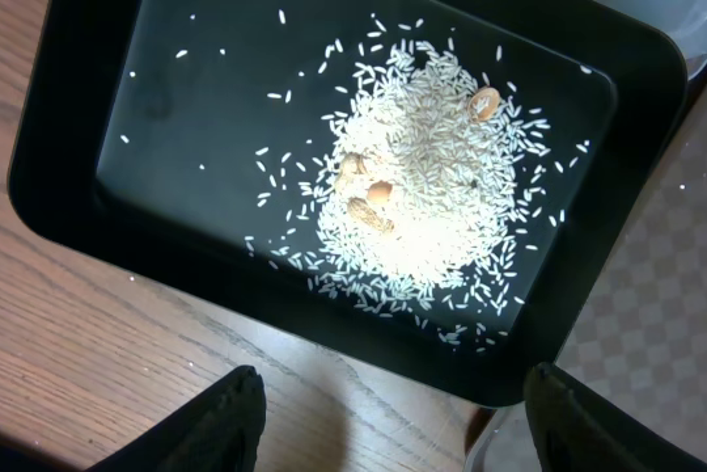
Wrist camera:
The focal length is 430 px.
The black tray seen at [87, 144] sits 22 centimeters from the gripper's fingertips.
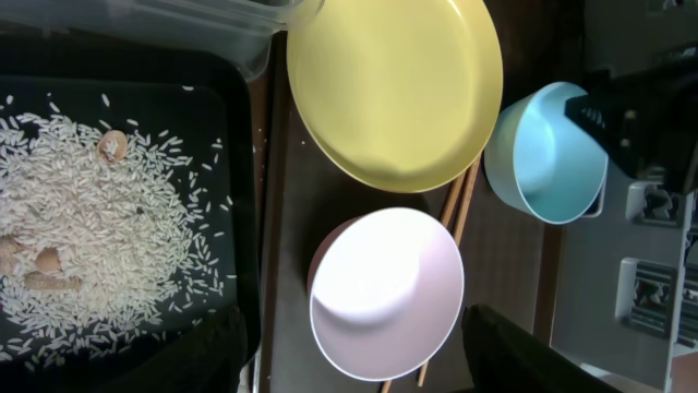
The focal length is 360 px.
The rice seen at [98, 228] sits 18 centimeters from the gripper's fingertips.
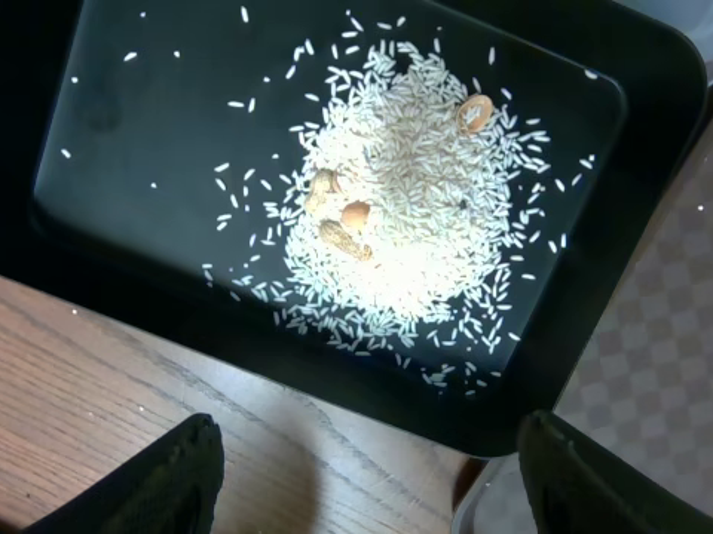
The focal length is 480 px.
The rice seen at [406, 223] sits 14 centimeters from the gripper's fingertips.
